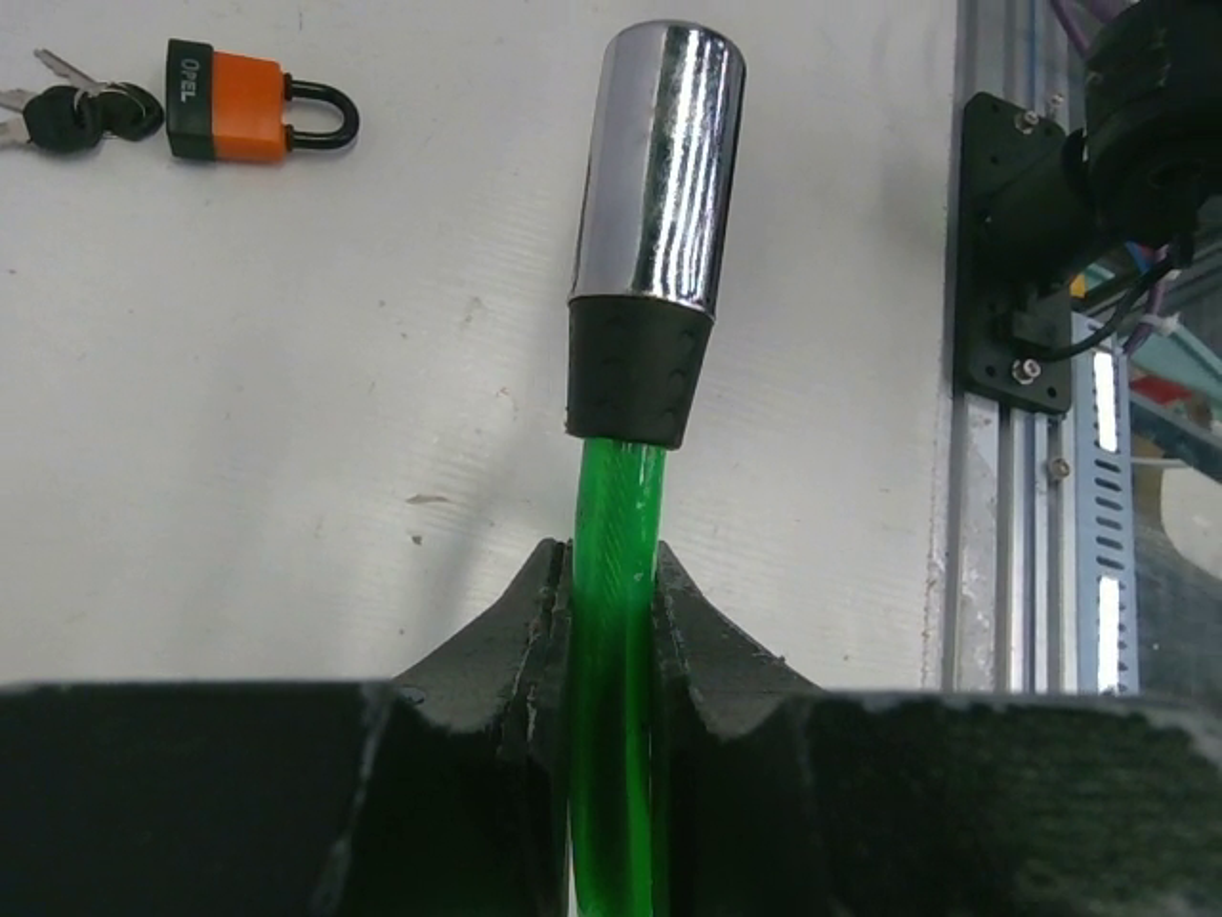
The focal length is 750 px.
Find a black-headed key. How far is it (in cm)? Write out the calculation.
Position in the image: (62, 119)
Edges: (51, 88), (51, 151)
Span in the image = 151 - 88 = 63 px
Physical span ≈ 2.4 cm
Distance from the camera = focal length * physical span / span in the image = 750 * 2.4 / 63 = 28.6 cm
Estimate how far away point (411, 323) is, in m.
0.314
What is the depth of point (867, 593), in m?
0.341
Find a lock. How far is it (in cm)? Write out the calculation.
Position in the image: (226, 100)
Edges: (167, 98), (354, 105)
Span in the image = sqrt((354 - 167)^2 + (105 - 98)^2) = 187 px
Physical span ≈ 7.1 cm
Distance from the camera = focal length * physical span / span in the image = 750 * 7.1 / 187 = 28.5 cm
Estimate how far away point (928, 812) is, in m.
0.030
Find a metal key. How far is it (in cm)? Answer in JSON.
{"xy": [134, 115], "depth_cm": 29.6}
